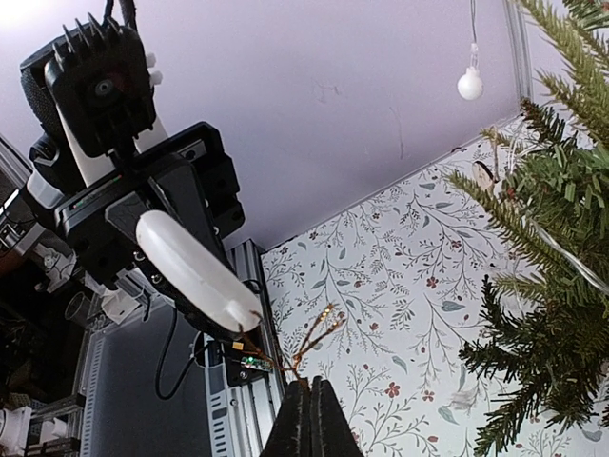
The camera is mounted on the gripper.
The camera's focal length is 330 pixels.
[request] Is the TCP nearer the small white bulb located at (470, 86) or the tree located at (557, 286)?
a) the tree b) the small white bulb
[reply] a
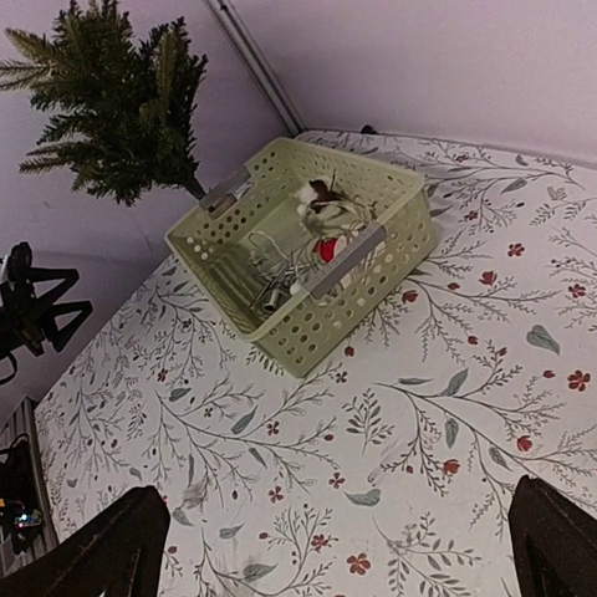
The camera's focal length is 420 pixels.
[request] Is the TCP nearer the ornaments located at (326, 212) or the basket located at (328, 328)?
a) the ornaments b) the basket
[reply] b
